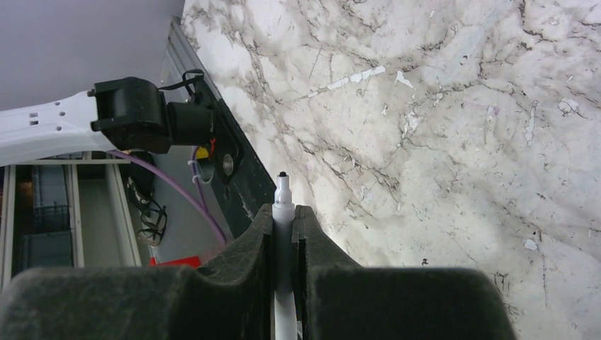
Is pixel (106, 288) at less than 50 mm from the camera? Yes
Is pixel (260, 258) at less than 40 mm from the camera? No
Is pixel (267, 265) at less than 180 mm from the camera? Yes
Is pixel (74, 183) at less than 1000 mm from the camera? No
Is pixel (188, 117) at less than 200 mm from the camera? No
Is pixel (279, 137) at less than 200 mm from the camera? No
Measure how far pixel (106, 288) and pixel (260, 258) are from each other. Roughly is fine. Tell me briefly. They're about 53 mm apart.
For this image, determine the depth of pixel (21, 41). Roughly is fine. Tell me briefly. Maybe 529 mm.
